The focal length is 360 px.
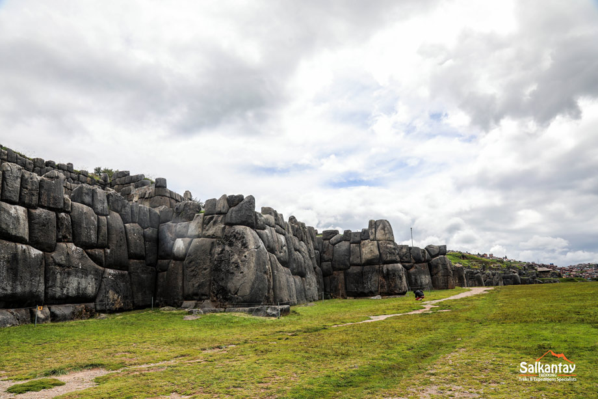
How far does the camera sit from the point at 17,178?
1834 centimetres

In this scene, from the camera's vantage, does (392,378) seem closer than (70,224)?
Yes

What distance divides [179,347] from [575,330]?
13.5 meters

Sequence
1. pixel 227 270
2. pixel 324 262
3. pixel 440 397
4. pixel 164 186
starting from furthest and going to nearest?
1. pixel 324 262
2. pixel 164 186
3. pixel 227 270
4. pixel 440 397

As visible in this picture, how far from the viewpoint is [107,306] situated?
22.2 meters

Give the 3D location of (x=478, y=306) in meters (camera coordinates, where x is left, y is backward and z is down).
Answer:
(-11.03, -22.44, 6.61)

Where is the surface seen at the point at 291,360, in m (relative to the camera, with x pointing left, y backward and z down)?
(0.20, -9.95, 4.40)

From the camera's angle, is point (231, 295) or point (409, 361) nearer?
point (409, 361)

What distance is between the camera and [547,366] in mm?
8328

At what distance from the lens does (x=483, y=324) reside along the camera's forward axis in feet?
50.2

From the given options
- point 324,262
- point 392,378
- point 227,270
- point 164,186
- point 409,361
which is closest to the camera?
point 392,378

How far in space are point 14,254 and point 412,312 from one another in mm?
21472

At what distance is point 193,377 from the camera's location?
8523 mm

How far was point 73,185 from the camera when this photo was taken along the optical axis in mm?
30516

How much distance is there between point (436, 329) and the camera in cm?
1459

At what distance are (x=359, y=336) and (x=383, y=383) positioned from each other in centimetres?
590

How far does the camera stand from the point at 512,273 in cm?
7462

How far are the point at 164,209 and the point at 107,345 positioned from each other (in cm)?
1694

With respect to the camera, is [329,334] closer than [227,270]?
Yes

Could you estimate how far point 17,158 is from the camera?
28.2 m

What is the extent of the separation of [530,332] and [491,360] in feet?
14.3

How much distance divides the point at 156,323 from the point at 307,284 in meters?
18.7

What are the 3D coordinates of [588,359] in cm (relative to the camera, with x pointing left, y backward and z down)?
(-686, -863, 379)
